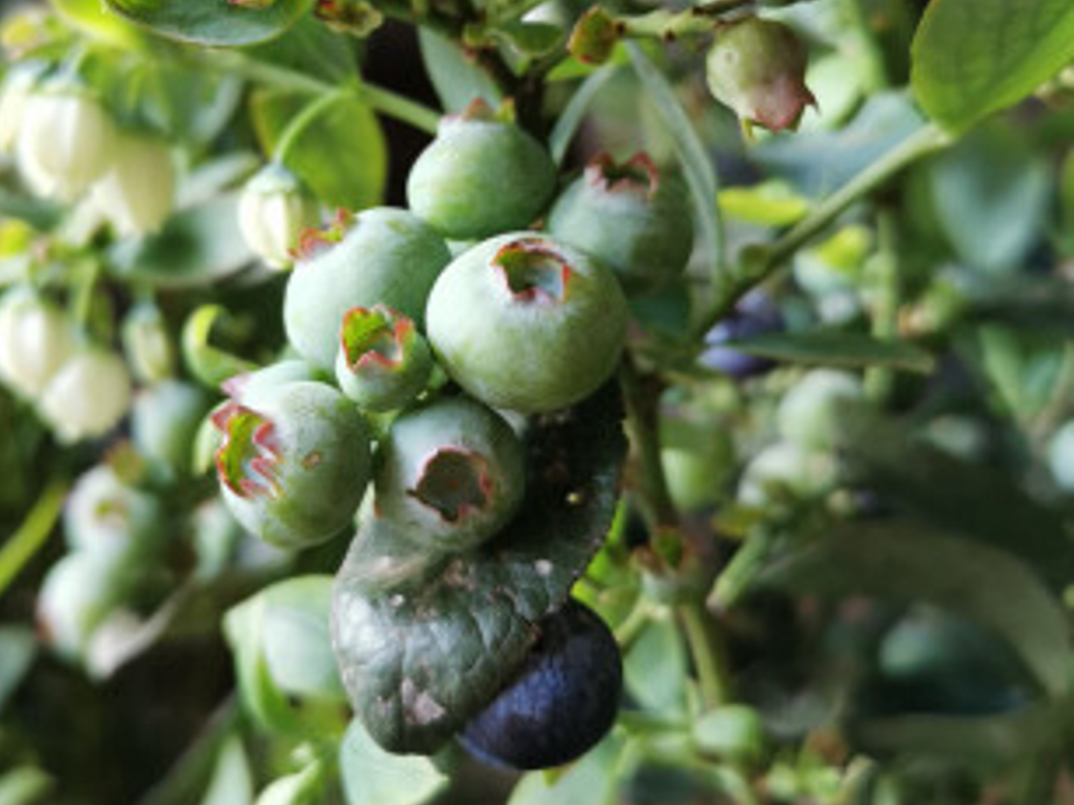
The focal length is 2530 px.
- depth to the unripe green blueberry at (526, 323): 16 cm
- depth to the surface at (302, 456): 16 cm
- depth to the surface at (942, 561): 22 cm
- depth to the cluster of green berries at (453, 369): 16 cm
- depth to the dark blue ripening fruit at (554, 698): 17 cm
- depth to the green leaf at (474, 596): 16 cm
